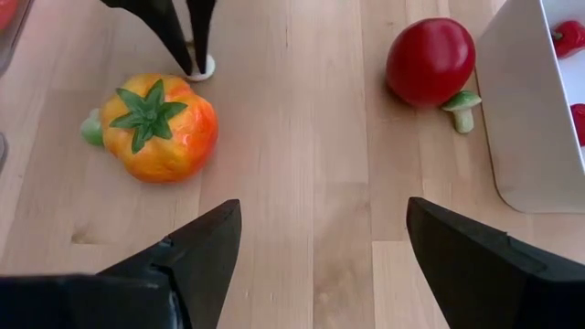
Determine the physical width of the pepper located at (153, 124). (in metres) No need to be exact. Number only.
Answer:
0.07
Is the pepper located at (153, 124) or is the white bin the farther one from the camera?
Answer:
white bin
